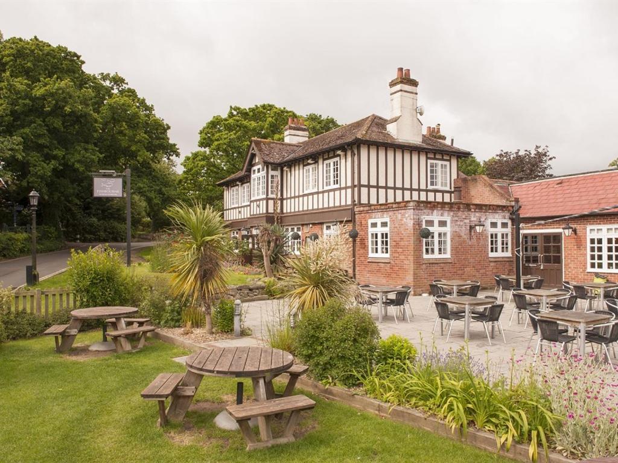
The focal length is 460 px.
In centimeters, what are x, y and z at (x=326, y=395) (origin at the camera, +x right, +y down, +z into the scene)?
(21, 199, 557)

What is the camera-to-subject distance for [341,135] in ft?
69.6

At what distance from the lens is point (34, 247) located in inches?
627

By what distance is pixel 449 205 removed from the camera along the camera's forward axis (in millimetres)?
16594

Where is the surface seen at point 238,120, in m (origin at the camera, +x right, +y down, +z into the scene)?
(-5.14, -8.14, 33.50)

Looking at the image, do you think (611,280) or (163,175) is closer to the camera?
(611,280)

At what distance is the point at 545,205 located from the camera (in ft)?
60.7

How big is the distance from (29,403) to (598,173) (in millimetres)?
19679

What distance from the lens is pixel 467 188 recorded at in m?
22.1

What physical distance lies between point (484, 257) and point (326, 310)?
13.2 meters

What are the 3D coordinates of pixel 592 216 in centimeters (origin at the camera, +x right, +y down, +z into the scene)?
(993, -54, 1606)

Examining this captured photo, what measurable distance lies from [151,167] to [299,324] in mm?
30348

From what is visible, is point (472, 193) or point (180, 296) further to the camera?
point (472, 193)

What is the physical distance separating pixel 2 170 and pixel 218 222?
1915 centimetres

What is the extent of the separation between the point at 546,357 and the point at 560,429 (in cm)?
323

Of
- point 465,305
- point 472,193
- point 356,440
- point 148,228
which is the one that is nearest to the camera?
point 356,440

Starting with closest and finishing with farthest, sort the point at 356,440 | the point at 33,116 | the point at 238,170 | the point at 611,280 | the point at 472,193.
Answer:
1. the point at 356,440
2. the point at 611,280
3. the point at 472,193
4. the point at 33,116
5. the point at 238,170

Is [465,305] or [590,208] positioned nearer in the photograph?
[465,305]

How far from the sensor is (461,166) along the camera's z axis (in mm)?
45125

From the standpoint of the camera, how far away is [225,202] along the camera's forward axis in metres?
30.8

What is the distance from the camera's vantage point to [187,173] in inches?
1341

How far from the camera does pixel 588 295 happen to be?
10.8 meters

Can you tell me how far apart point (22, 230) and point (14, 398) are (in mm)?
27176
